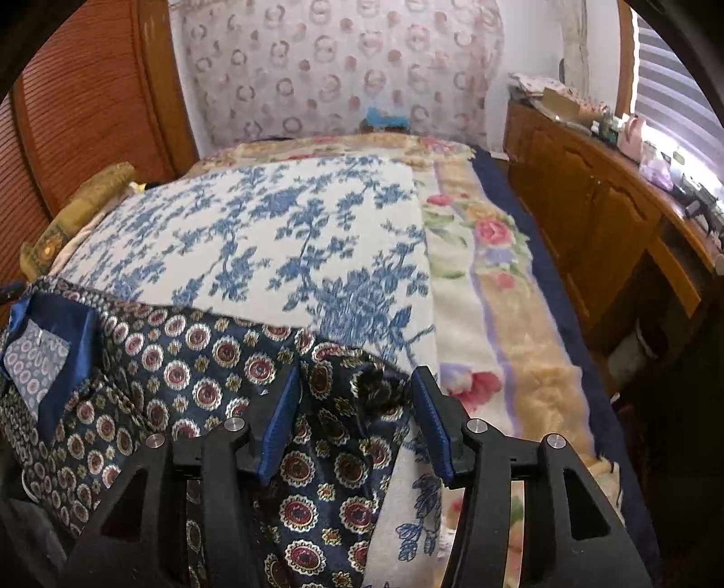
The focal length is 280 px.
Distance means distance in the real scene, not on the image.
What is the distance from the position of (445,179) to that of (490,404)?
791mm

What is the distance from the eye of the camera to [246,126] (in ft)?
5.766

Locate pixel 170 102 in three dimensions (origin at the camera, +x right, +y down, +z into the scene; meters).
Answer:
(-1.334, -1.422, 1.294)

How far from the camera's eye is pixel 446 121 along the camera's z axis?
1.610 m

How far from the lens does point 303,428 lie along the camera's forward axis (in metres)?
0.112

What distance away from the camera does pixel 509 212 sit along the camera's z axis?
0.738m

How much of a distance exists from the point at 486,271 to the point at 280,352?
55.0 cm

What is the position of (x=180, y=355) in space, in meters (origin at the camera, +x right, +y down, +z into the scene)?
(-0.100, 0.032, 0.135)

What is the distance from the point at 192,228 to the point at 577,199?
4.651ft

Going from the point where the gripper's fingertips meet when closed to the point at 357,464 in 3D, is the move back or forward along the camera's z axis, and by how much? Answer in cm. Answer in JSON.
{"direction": "back", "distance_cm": 2.5}

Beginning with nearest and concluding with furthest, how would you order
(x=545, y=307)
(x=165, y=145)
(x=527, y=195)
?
(x=545, y=307) → (x=165, y=145) → (x=527, y=195)

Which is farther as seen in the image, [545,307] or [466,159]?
[466,159]

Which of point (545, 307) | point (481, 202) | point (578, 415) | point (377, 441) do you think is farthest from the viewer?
point (481, 202)

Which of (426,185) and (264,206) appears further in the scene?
(426,185)

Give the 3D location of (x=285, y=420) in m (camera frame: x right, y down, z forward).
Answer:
(-0.024, 0.043, 0.090)

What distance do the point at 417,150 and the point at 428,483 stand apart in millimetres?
1260

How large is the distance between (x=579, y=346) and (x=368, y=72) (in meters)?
1.974

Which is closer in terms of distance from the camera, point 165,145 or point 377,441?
point 377,441

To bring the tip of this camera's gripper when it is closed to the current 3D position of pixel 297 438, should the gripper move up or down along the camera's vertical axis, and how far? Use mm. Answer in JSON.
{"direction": "down", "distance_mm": 24}

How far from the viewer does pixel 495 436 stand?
69mm

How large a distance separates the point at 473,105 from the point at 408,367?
2099mm

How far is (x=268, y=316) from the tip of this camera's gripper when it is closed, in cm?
7.6

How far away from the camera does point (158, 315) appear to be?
155 millimetres

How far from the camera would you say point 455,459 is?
6.6 centimetres

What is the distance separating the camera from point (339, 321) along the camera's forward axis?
166 mm

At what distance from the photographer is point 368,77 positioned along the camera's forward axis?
1467 mm

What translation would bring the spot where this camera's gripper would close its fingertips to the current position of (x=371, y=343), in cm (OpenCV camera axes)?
(0.8, -1.2, 2.5)
